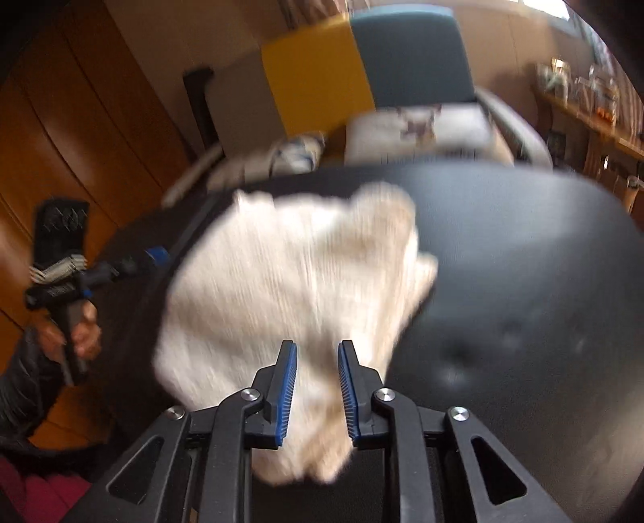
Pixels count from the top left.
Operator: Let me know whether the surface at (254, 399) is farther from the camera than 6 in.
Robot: No.
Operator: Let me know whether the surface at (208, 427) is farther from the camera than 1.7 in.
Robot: Yes.
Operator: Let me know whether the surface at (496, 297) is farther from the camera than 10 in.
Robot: No.
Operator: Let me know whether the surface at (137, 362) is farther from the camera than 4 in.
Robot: Yes.
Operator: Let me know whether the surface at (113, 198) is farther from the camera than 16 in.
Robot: Yes.
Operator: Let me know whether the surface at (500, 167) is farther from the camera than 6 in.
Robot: Yes.
